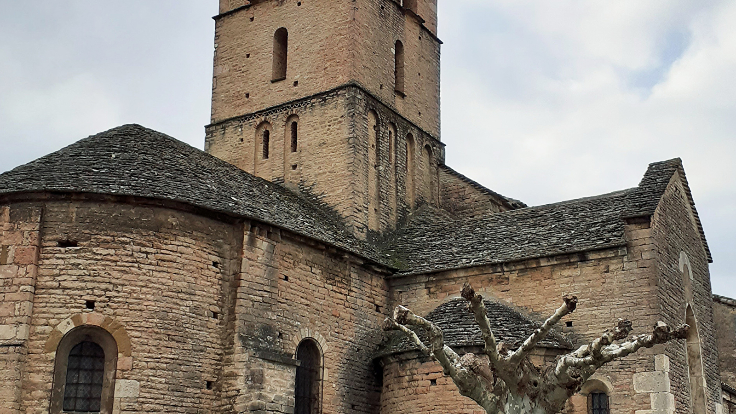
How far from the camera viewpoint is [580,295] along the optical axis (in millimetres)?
18281

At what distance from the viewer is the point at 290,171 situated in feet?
75.0

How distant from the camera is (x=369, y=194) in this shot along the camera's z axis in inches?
872

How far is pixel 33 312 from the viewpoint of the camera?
1493 cm

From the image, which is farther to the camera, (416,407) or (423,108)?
(423,108)

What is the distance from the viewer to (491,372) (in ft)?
38.6

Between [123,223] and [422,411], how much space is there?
712 cm

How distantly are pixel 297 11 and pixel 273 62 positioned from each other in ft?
5.49

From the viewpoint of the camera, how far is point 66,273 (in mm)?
15172

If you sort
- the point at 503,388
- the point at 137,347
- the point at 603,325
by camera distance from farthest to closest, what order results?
the point at 603,325
the point at 137,347
the point at 503,388

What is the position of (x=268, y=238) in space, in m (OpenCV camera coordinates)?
(-2.06, 0.64, 17.27)

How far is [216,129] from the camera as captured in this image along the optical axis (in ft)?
80.7

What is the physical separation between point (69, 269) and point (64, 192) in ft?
4.78

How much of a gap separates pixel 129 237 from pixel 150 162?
2393 millimetres

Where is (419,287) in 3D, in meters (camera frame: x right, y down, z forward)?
(1.25, 1.97, 20.27)

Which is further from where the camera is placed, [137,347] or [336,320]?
[336,320]

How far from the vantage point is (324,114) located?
74.4ft

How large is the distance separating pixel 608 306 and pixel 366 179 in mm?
7340

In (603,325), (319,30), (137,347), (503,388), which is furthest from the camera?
(319,30)

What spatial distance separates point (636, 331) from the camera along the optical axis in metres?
17.3

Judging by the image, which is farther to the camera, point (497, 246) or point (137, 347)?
point (497, 246)

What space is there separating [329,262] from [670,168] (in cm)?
853

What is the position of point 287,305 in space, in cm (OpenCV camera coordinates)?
(-168, 206, 1738)
